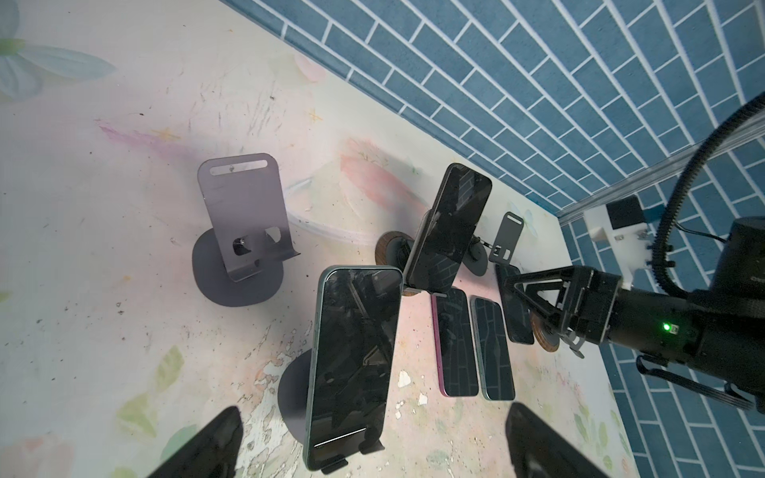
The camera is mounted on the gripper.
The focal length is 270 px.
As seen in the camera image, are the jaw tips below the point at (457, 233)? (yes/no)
Yes
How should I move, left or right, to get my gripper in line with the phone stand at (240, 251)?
left
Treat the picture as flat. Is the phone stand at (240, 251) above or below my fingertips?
Above
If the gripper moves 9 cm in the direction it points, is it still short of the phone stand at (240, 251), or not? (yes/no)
Yes
